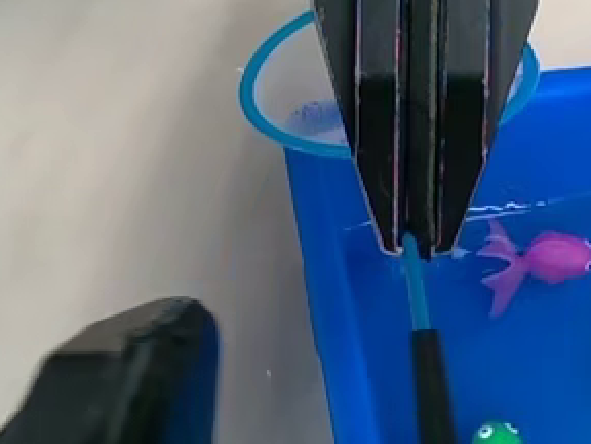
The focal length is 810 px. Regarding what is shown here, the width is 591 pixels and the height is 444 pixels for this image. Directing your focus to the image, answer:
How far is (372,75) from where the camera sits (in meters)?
0.113

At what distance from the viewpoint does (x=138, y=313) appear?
92 millimetres

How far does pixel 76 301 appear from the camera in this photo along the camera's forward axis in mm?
286

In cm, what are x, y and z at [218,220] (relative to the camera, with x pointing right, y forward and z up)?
(-2.7, 29.5, 0.0)

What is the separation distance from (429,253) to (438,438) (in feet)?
0.100

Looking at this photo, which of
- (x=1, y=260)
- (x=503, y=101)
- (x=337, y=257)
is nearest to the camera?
(x=503, y=101)

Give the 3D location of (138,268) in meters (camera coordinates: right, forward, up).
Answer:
(-0.055, 0.291, -0.016)

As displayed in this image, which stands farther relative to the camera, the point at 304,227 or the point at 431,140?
the point at 304,227

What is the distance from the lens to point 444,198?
0.113 m

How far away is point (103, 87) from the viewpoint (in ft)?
1.104

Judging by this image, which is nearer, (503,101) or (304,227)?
(503,101)

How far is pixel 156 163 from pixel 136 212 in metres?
0.023

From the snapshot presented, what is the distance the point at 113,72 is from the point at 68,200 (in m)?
0.064

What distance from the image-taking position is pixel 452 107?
0.364ft

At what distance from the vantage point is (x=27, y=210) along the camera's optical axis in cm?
30.6

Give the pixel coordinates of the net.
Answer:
(415, 290)

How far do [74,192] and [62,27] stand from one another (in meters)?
0.088

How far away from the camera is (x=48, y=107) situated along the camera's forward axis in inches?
13.08
